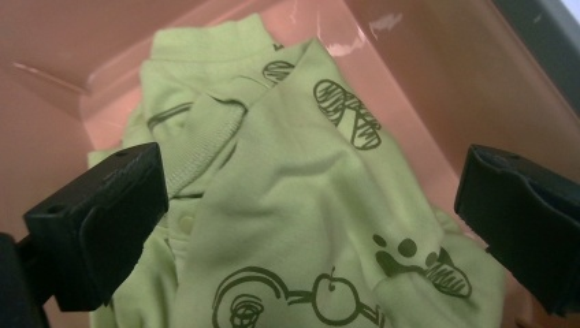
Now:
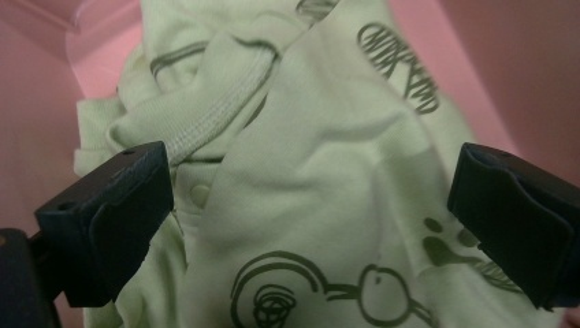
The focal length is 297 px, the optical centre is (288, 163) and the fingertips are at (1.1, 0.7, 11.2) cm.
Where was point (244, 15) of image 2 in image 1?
[221, 78]
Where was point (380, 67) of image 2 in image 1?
[332, 114]
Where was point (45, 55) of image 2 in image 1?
[63, 115]
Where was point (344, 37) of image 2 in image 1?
[300, 92]
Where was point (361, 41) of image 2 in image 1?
[317, 94]
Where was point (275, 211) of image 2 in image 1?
[246, 234]
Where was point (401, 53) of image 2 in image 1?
[348, 102]
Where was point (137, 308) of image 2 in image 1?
[136, 325]
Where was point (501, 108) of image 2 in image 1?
[439, 141]
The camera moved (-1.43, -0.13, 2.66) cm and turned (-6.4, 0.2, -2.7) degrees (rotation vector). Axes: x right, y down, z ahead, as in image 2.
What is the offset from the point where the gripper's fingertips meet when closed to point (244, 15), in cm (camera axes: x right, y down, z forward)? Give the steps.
Match in image 1: (221, 78)
Lens distortion: small
Without the rotation = (221, 78) rotated by (6.4, -0.2, 2.7) degrees = (222, 37)
Shift in x = 222 - 244 = -22 px
Pixels from centre = 222 - 288 = -66 px
Depth = (focal length * move right - pixels from centre * move ahead) / shift = (297 * (-1.43) - (-66) * 2.66) / (-22) = (-424.71 - (-175.56)) / (-22) = -249.15 / (-22) = 11.3 cm
Right of the camera = (x - centre x) * depth / focal length = (244 - 288) * 11.3 / 297 = -1.7 cm
Down from the camera = (y - centre y) * depth / focal length = (15 - 163) * 11.3 / 297 = -5.6 cm
Offset = (right, down, depth) - fingertips = (-1.7, -5.6, 11.3) - (1.1, 0.7, 11.2) = (-2.8, -6.3, 0.1) cm
Between the fingers? no
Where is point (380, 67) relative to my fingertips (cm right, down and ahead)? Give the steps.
Match in image 1: (332, 114)
Lens distortion: small
Without the rotation = (332, 114) rotated by (6.4, -0.2, 2.7) degrees = (335, 81)
Shift in x = 335 - 380 = -45 px
Pixels from centre = 335 - 288 = 47 px
Depth = (focal length * move right - pixels from centre * move ahead) / shift = (297 * (-1.43) - 47 * 2.66) / (-45) = (-424.71 - 125.02) / (-45) = -549.73 / (-45) = 12.2 cm
Right of the camera = (x - centre x) * depth / focal length = (380 - 288) * 12.2 / 297 = 3.8 cm
Down from the camera = (y - centre y) * depth / focal length = (67 - 163) * 12.2 / 297 = -3.9 cm
Offset = (right, down, depth) - fingertips = (3.8, -3.9, 12.2) - (1.1, 0.7, 11.2) = (2.7, -4.6, 1.0) cm
Between the fingers? no
